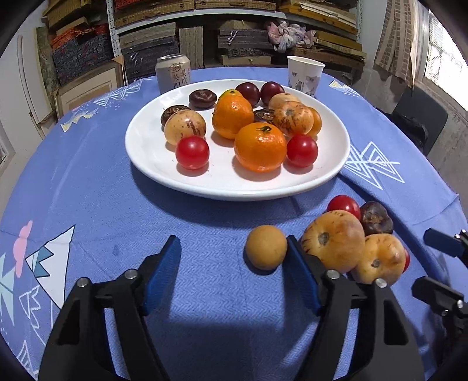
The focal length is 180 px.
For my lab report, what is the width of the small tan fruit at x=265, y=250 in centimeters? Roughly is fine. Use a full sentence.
The estimated width of the small tan fruit at x=265, y=250 is 3 centimeters.

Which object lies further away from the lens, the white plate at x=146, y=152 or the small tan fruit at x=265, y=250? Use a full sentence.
Ranking the white plate at x=146, y=152 and the small tan fruit at x=265, y=250 by depth, the farther comes out as the white plate.

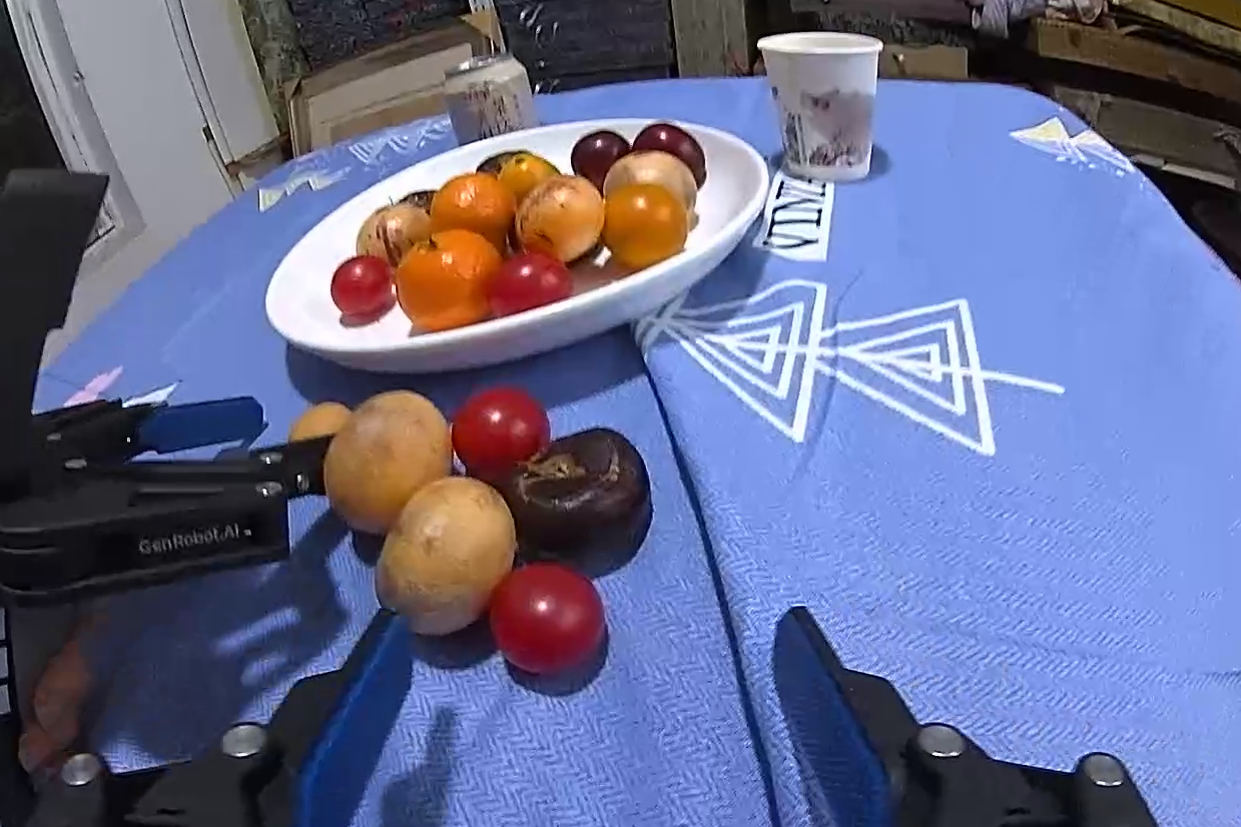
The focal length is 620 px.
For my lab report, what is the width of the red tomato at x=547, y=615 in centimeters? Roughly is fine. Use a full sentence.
The estimated width of the red tomato at x=547, y=615 is 3 centimeters.

